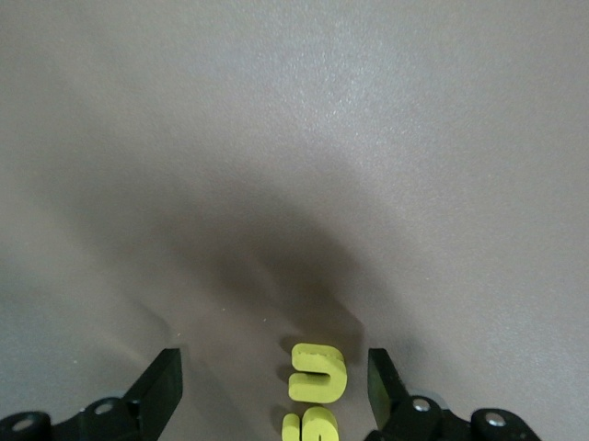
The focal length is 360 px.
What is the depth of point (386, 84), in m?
0.136
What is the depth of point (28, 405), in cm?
16.2
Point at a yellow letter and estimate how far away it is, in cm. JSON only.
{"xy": [324, 383], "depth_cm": 15.2}
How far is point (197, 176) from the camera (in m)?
0.143
